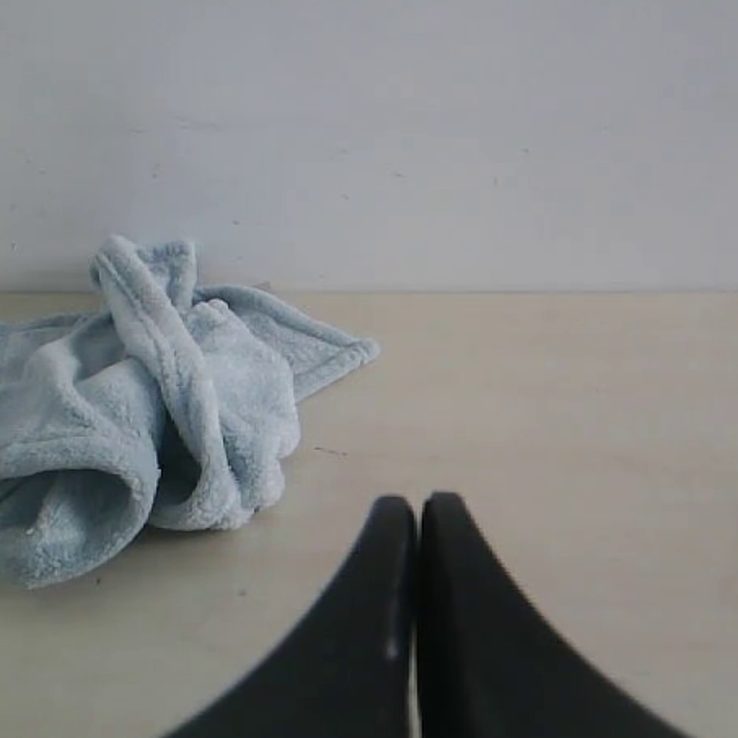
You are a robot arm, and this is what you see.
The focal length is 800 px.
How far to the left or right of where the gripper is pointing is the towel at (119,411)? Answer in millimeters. 141 mm left
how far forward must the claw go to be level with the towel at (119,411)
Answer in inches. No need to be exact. Around 10 in
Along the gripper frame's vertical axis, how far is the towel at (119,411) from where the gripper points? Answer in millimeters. 93 mm down
